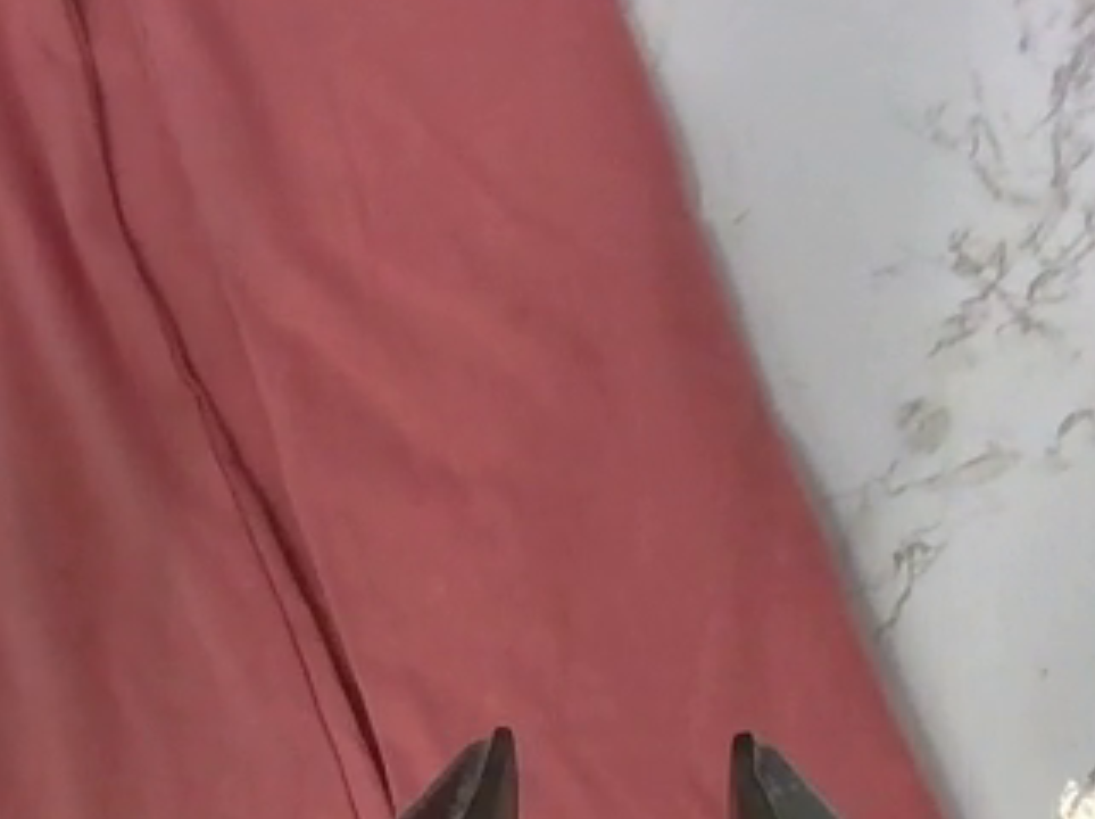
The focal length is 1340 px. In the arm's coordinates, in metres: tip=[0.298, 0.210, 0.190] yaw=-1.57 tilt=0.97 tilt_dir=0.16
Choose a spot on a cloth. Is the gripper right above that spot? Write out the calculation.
Cloth: pixel (305, 431)
Going straight down, the gripper lands at: (786, 739)
Offset right in the picture ≈ -0.121 m
Offset up in the picture ≈ 0.078 m
Picture right, in the arm's axes = (cos(yaw), sin(yaw)) = (cos(-1.57), sin(-1.57)) = (0.001, -1.000)
Picture up, in the arm's axes = (-sin(yaw), cos(yaw)) = (1.000, 0.001)
Move = offset right × picture right + offset up × picture up = -0.121 × (0.001, -1.000) + 0.078 × (1.000, 0.001) = (0.078, 0.121) m
Target = tip + move = (0.298, 0.210) + (0.078, 0.121) = (0.376, 0.331) m
Distance to move = √(0.078² + 0.121²) = 0.144 m
Lined up (within 0.02 m)? 0.144 ≥ 0.02, so no
